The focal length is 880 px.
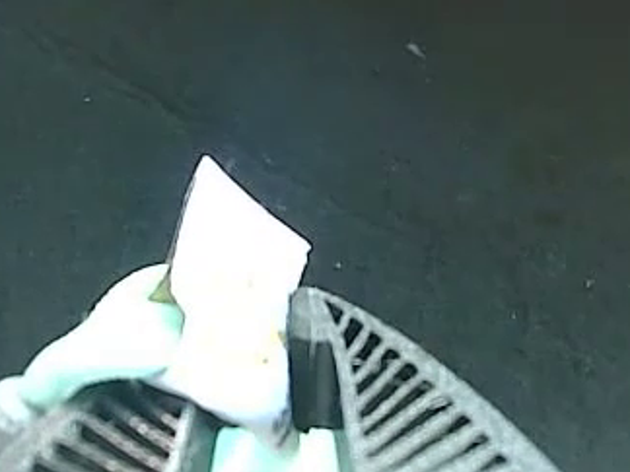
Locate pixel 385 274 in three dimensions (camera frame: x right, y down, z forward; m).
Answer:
(0.032, 0.017, 0.401)

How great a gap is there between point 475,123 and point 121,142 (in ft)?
0.588

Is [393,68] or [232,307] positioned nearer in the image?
[232,307]

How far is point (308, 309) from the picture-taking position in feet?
0.406

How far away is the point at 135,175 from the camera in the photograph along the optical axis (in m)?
0.440

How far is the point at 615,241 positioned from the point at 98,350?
33.1cm

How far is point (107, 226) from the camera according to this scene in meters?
0.429

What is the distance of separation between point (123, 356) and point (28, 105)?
15.48 inches

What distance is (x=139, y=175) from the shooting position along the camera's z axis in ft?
1.442

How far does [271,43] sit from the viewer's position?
1.536ft

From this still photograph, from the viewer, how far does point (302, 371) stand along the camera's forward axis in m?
0.118

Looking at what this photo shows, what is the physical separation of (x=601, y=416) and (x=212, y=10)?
11.33 inches

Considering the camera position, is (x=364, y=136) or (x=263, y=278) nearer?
(x=263, y=278)

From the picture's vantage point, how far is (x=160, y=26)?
0.482 m

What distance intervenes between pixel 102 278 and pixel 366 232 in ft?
0.412

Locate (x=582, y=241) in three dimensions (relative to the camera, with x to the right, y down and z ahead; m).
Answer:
(0.119, 0.002, 0.397)

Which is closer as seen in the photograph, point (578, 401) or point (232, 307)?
point (232, 307)

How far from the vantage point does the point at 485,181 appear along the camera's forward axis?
0.416 m

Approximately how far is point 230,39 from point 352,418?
39.4 cm

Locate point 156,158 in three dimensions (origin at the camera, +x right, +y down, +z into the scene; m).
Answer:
(-0.080, -0.039, 0.443)

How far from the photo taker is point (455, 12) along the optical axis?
0.463 m
